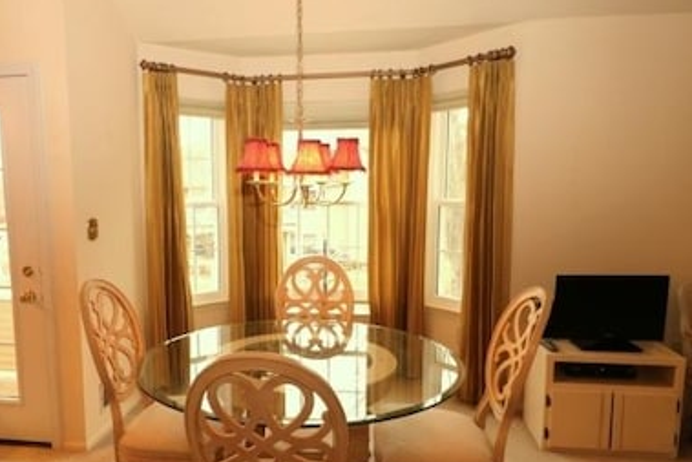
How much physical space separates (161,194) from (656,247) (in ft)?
10.7

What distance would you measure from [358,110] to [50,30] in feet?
7.21

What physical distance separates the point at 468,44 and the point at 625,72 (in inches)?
37.4

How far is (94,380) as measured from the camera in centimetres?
295

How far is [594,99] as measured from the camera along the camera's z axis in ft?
11.9

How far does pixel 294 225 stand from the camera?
14.2 feet

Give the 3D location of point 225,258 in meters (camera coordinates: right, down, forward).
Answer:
(-0.97, 0.22, 4.19)

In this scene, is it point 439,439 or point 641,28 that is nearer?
point 439,439

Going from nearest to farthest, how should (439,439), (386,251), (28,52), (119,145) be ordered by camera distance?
(439,439), (28,52), (119,145), (386,251)

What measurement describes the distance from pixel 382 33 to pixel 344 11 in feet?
1.03

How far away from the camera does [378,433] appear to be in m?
2.28

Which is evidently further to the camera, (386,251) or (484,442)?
(386,251)

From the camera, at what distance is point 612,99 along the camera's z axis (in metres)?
3.62

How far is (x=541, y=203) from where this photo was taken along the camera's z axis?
368 cm

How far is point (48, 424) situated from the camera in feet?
9.28

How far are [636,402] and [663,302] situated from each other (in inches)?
25.3

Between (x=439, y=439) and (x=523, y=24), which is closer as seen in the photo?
(x=439, y=439)

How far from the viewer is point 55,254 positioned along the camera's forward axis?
2.77m

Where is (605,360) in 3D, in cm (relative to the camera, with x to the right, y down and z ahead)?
(142, 73, 319)

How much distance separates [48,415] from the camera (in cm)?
282

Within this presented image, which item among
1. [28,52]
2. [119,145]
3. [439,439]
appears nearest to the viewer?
[439,439]

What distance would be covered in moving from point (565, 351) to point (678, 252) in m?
1.09

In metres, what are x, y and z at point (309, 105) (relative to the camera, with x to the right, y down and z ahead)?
(-0.29, -0.94, 4.11)
